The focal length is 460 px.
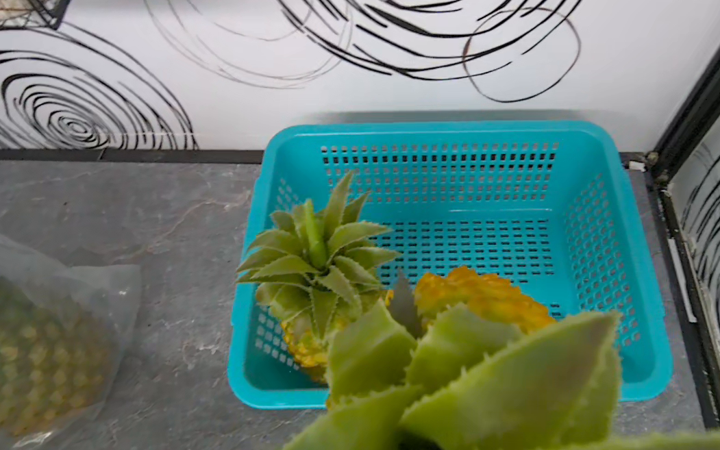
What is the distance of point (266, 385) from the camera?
0.383 m

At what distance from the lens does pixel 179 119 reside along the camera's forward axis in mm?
627

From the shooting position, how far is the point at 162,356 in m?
0.501

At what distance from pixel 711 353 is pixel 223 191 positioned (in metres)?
0.600

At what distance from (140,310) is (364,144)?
0.293 metres

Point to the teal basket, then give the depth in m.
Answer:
(456, 132), 0.466 m

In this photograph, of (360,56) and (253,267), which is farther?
(360,56)

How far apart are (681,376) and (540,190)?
232mm

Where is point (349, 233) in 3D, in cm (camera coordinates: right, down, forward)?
(-0.5, 0.6, 29.9)

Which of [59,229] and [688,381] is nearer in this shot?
[688,381]

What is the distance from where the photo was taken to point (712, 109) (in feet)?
1.535

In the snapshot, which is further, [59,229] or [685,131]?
[59,229]

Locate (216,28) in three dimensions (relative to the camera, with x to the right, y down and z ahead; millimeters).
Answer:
(-142, -187, 509)

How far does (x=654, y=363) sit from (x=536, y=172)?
8.93 inches

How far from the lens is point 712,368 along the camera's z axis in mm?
455

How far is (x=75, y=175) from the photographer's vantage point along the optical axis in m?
0.635

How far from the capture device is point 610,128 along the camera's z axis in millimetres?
546

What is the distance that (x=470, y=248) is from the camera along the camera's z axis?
0.512 metres
